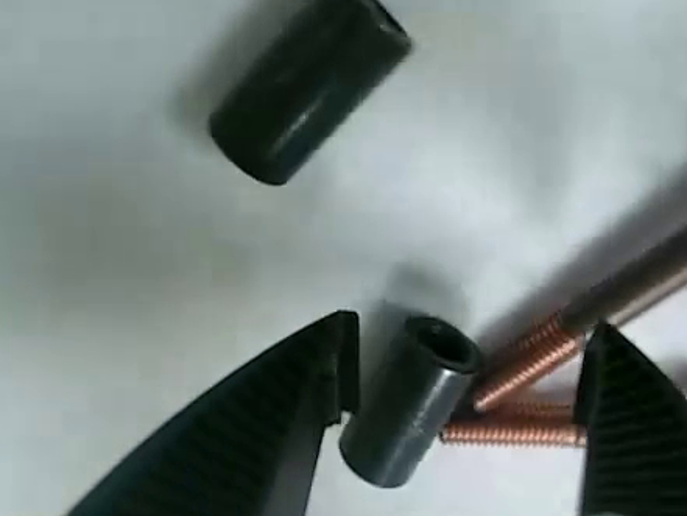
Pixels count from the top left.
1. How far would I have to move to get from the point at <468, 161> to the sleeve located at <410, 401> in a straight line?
4.8 cm.
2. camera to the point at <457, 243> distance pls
13.8 cm.
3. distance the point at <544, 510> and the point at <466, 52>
11.2 cm.
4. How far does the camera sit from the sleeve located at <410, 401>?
13.8 cm.
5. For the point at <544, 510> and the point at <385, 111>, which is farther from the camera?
The point at <544, 510>.
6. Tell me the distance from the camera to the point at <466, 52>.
12.2 cm.
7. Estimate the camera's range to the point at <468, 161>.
13.0 cm.
